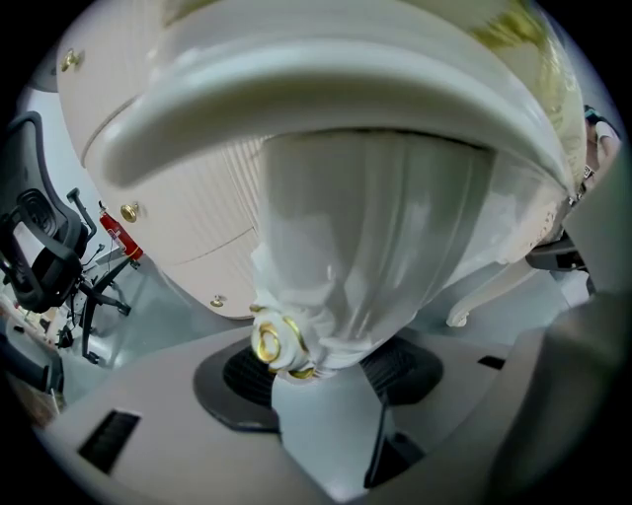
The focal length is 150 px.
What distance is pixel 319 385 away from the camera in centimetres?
24.4

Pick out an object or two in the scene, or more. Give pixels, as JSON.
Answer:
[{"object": "black office chair", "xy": [39, 257]}, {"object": "carved white leg", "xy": [365, 257]}]

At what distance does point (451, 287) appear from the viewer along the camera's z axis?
340 millimetres
